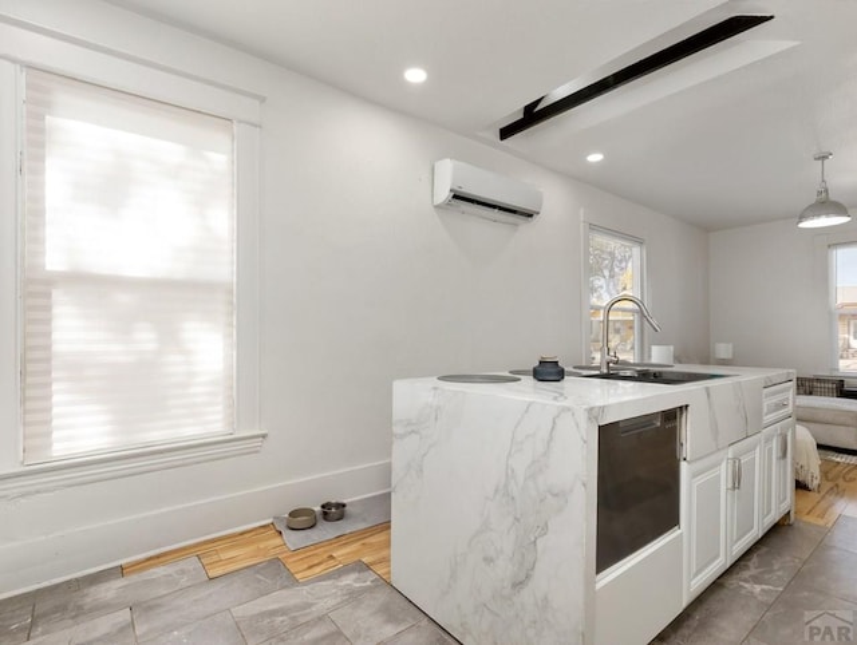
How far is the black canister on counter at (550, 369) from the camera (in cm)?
188.3
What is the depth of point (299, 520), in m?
2.369
